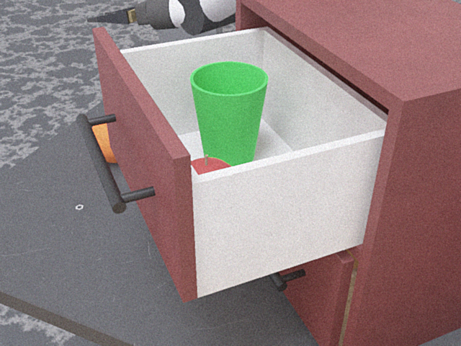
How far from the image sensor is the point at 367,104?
45.2cm

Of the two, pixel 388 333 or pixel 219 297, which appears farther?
pixel 219 297

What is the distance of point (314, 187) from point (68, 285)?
379 millimetres

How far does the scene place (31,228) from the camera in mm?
741

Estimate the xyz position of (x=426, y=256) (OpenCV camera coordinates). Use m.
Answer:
(0.179, 0.077, 0.492)

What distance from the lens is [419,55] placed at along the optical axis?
43.3cm

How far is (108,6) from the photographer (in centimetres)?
368.3

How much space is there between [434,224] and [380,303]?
93 mm

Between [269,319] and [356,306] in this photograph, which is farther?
[269,319]

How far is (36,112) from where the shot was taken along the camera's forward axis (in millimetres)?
2496

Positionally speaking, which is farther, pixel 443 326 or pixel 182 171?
pixel 443 326

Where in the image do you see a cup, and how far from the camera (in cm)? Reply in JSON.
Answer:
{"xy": [229, 113], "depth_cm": 51.1}

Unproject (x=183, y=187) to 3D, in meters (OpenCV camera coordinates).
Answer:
(-0.031, 0.009, 0.356)

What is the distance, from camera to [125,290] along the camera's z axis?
64.9cm

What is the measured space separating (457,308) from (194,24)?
725 mm

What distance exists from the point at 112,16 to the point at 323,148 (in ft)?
2.739

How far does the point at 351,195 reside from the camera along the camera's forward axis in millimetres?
435

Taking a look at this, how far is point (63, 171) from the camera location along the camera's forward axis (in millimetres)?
850
